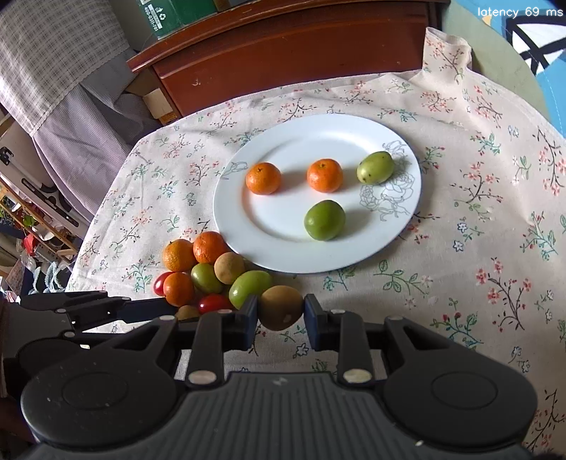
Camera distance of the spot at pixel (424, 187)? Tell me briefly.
About 213 mm from the camera.

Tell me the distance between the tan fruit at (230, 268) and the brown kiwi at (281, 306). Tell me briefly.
Roughly 85 mm.

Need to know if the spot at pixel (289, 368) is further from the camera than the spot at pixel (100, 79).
No.

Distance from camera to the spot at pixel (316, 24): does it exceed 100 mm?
Yes.

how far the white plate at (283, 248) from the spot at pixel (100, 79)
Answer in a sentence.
It comes to 605 mm.

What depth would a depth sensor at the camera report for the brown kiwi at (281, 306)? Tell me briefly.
Maybe 130 mm.

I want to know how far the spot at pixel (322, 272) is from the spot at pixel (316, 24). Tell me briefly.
321 mm or so.

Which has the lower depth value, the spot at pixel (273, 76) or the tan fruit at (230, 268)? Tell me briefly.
Looks like the tan fruit at (230, 268).

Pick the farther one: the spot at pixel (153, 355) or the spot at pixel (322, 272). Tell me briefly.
Looks like the spot at pixel (322, 272).

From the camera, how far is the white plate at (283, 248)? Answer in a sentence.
I'd say 214 mm.

